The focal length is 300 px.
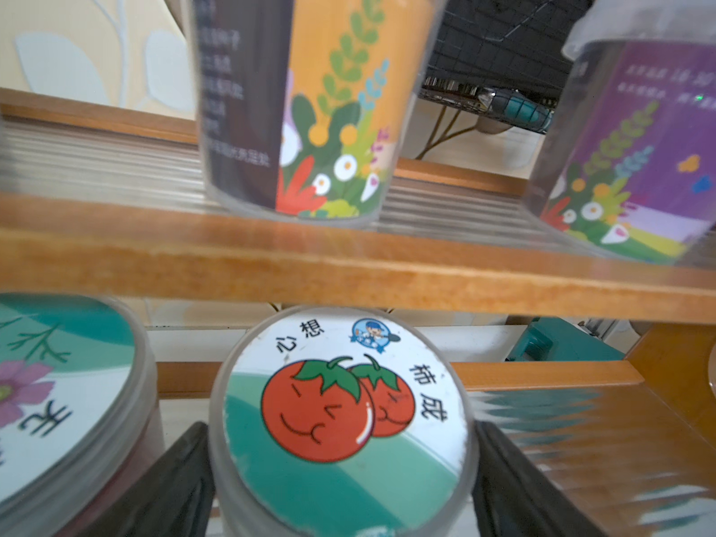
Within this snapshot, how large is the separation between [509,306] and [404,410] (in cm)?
4.5

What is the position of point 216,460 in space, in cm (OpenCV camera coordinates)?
(-3.5, 4.4, 7.2)

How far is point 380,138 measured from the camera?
6.8cm

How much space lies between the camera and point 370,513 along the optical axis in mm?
68

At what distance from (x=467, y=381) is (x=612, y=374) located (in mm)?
150

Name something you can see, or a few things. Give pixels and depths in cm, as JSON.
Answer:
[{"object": "seed container", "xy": [343, 408], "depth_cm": 8.6}]

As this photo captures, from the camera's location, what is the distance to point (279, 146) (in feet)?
0.201

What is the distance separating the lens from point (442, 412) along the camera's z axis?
3.66 inches

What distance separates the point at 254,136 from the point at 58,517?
0.092 meters

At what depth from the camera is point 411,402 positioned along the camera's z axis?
0.093 meters

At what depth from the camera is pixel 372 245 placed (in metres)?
0.059

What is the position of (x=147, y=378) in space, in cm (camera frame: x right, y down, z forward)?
(-6.5, 3.2, 8.9)

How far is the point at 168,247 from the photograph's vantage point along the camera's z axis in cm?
4.4

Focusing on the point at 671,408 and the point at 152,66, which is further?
the point at 152,66

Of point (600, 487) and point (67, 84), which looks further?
point (67, 84)

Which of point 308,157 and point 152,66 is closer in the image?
point 308,157

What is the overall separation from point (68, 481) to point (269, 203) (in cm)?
7.5

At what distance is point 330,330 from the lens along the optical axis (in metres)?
0.110
